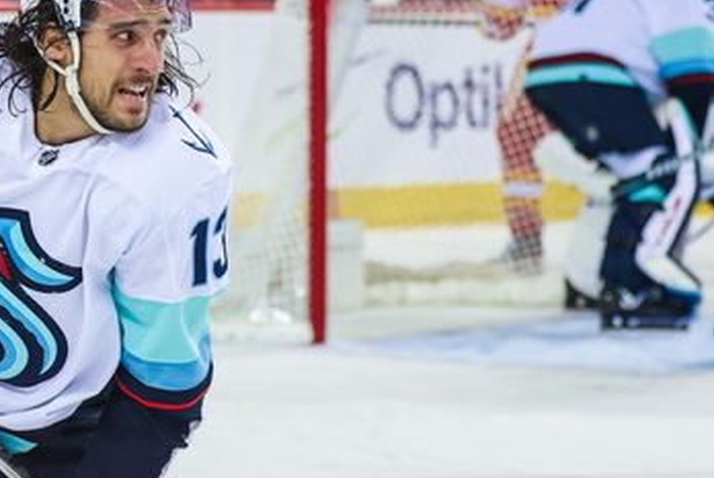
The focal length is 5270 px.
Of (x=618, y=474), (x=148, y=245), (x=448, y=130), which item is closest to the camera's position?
(x=148, y=245)

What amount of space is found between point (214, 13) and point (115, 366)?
11.7m

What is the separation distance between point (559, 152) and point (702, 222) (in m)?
5.02

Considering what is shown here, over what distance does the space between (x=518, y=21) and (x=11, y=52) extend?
9.67 m

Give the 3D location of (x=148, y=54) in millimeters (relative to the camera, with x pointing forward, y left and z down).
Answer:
(5566, 220, -195)

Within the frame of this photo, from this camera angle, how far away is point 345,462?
9700mm

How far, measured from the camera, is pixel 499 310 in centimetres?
1483

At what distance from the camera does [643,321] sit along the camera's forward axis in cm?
1357

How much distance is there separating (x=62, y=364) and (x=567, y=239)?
30.4 ft

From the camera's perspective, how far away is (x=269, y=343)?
13.2 meters

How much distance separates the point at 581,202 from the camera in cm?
1475

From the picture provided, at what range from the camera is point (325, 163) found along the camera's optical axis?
1318 cm

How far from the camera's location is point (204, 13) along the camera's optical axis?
682 inches

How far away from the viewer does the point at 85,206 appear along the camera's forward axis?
5.60 meters

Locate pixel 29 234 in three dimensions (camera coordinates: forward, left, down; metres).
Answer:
(5.63, 0.35, 0.00)

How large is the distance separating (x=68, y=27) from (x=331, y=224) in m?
8.32

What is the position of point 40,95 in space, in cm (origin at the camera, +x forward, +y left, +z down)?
(570, 34, -16)

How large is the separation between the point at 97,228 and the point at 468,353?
7427 mm

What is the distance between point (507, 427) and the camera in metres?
10.6

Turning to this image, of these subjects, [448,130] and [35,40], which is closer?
[35,40]

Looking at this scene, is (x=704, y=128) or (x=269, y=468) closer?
(x=269, y=468)

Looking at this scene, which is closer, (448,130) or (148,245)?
(148,245)

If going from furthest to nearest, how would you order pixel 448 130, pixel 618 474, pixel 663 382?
pixel 448 130
pixel 663 382
pixel 618 474
